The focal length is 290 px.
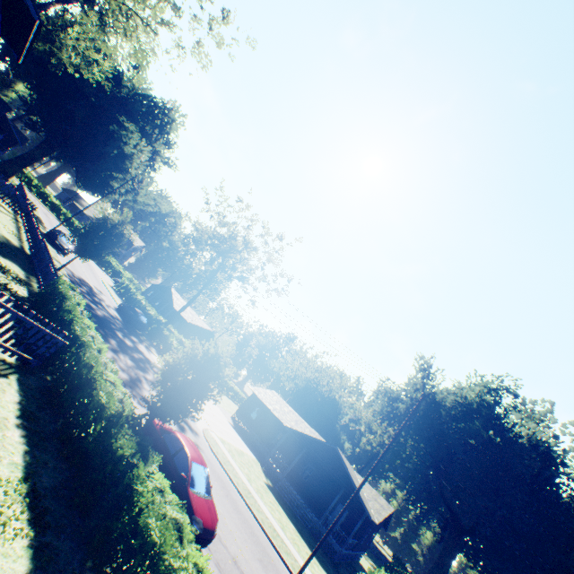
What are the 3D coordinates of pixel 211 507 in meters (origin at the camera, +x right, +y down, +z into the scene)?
(-2.74, 7.96, 10.38)

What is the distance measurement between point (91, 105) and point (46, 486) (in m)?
44.9

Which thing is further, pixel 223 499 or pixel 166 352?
pixel 166 352

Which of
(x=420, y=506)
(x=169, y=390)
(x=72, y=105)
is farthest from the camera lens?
(x=420, y=506)

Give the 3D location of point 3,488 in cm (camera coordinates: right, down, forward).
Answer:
(-590, 418, 596)

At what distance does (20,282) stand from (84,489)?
1349 cm

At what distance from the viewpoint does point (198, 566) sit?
6.09 meters

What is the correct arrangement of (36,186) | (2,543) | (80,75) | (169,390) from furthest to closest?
(36,186)
(80,75)
(169,390)
(2,543)

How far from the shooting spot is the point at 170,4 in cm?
2427

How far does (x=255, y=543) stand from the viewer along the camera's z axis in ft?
45.5

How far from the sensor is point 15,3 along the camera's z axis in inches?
394

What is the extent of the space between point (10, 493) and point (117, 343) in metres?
17.5

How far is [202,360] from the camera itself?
1213cm

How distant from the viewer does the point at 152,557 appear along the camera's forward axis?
18.7 ft

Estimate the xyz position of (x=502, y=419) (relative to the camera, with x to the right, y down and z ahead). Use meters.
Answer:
(31.99, 19.62, 42.56)

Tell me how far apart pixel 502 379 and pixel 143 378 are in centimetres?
5332

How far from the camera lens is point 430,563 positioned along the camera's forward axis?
75750 mm

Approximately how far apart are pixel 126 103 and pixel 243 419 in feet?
155

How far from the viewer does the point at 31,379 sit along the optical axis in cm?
962

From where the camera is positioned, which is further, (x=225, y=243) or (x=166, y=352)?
(x=225, y=243)

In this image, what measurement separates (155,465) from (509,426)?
55.3m

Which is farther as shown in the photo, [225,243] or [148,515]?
[225,243]

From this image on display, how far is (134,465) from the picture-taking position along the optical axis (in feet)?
24.0
